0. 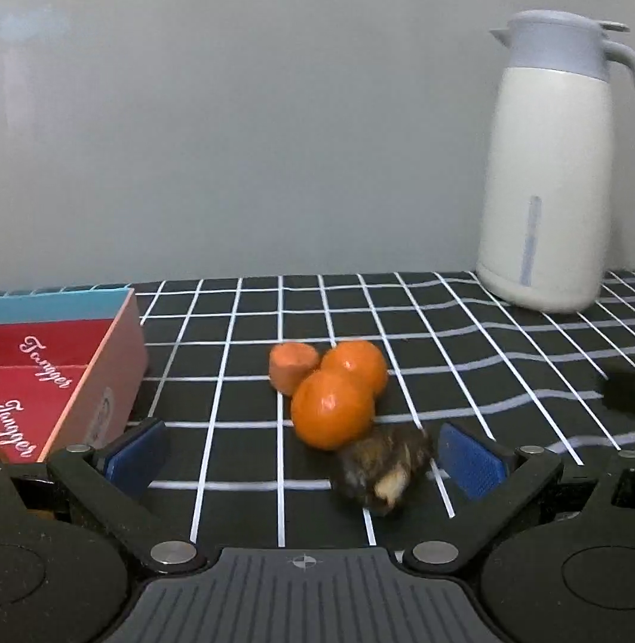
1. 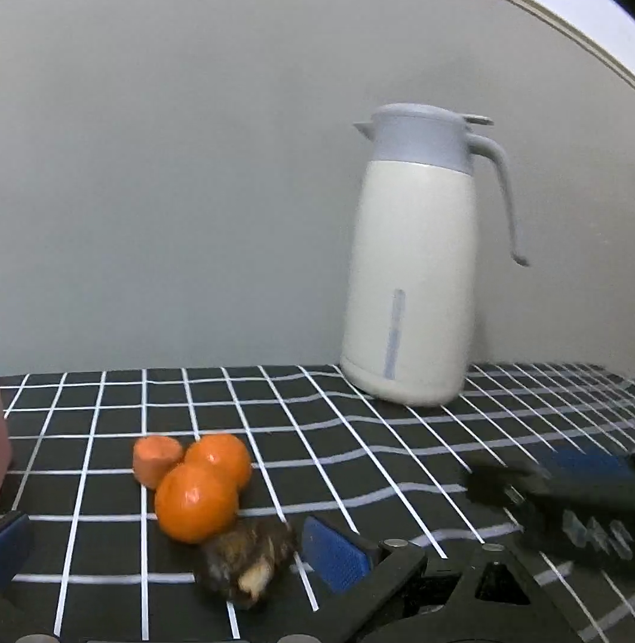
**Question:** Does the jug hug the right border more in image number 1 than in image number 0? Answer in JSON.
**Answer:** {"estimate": "no"}

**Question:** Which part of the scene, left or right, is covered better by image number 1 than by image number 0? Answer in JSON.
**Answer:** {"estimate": "right"}

